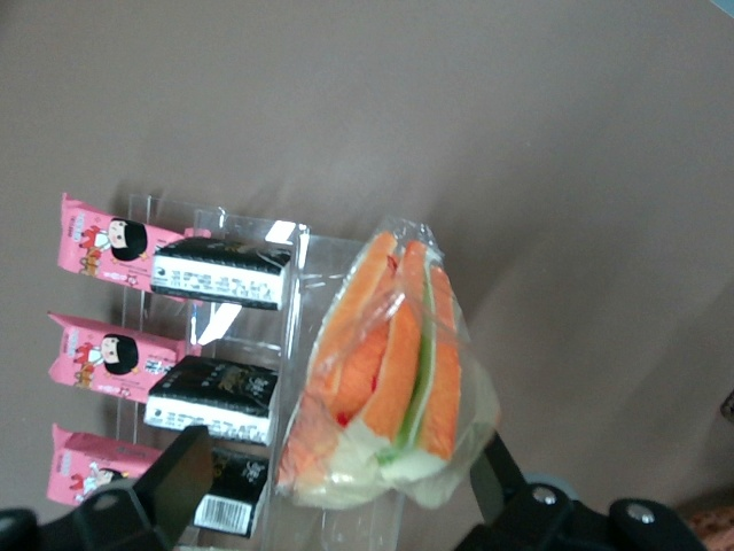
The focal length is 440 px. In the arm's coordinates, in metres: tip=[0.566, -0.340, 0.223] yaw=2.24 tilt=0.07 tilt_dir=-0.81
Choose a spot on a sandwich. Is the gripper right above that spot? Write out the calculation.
Sandwich: pixel (390, 367)
Spot straight below the gripper: (344, 428)
Error right in the image ≈ 0.016 m
Error up in the image ≈ 0.022 m
Image right, in the arm's axes = (cos(yaw), sin(yaw)) = (cos(2.24), sin(2.24)) = (-0.620, 0.784)
Image up, in the arm's axes = (-sin(yaw), cos(yaw)) = (-0.784, -0.620)
Move = error right × image right + error up × image up = 0.016 × (-0.620, 0.784) + 0.022 × (-0.784, -0.620) = (-0.027, -0.001) m
New position = tip + move = (0.566, -0.340) + (-0.027, -0.001) = (0.539, -0.341) m
Distance to move = √((-0.027)² + (-0.001)²) = 0.027 m
Lined up (within 0.02 m)? 0.027 ≥ 0.02, so no
